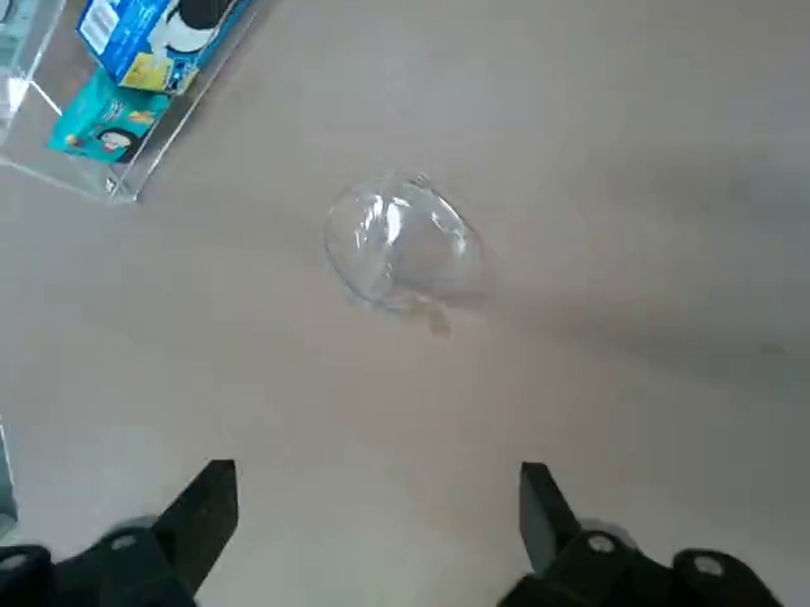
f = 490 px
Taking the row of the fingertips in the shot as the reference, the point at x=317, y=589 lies below it.
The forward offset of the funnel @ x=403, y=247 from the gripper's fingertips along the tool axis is 10.4 inches.
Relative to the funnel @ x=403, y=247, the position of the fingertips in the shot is lower.
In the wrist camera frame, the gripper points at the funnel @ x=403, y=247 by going up.
